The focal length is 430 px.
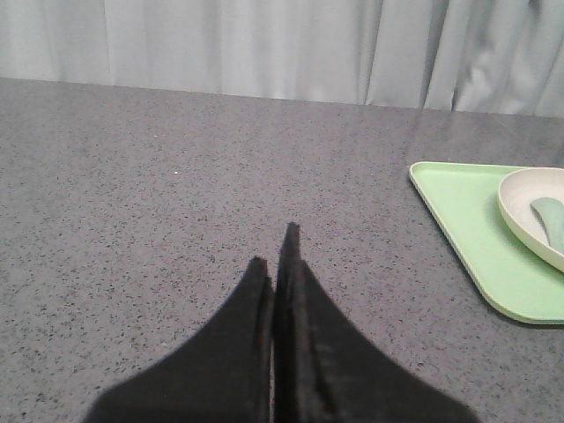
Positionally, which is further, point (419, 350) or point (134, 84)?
point (134, 84)

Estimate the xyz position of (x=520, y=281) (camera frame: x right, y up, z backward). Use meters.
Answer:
(0.222, -0.084, -0.407)

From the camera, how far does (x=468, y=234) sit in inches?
18.22

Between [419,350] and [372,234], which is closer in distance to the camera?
[419,350]

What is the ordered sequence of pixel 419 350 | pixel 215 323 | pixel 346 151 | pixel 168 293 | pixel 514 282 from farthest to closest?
pixel 346 151 > pixel 514 282 > pixel 168 293 > pixel 419 350 > pixel 215 323

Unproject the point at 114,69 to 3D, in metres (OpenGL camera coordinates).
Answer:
(-0.281, 0.204, -0.725)

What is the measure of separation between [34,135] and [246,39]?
1.143 ft

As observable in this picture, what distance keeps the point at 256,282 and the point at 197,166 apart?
0.44m

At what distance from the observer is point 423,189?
520 millimetres

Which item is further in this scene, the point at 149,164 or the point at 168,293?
the point at 149,164

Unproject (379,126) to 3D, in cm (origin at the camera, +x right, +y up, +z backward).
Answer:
(15.7, 10.7, -70.5)

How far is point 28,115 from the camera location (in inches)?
24.15

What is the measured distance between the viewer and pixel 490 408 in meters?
0.30

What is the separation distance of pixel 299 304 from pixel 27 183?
1.542ft

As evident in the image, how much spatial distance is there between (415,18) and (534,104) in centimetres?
29.8

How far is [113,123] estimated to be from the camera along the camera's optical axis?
615 mm

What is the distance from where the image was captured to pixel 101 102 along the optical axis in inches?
26.52

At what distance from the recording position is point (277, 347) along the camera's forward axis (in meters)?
0.11

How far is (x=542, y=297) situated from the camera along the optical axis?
39.2cm

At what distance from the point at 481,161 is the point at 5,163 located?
619mm

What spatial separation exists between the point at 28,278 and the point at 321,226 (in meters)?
0.27

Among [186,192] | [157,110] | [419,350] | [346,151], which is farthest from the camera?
[157,110]

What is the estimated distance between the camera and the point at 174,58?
2.368 feet
